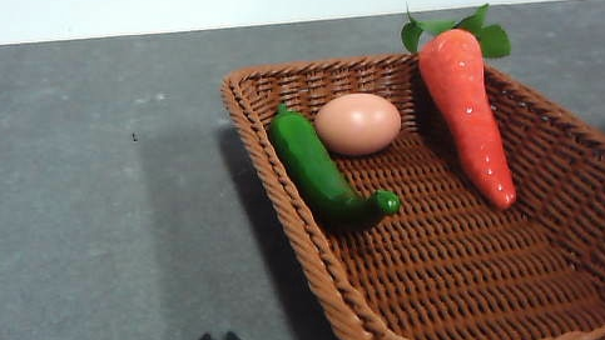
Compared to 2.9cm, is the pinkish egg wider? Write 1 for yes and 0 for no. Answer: 1
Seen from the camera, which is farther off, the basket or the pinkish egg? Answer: The pinkish egg.
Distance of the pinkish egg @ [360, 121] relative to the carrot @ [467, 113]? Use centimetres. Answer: 6.8cm.
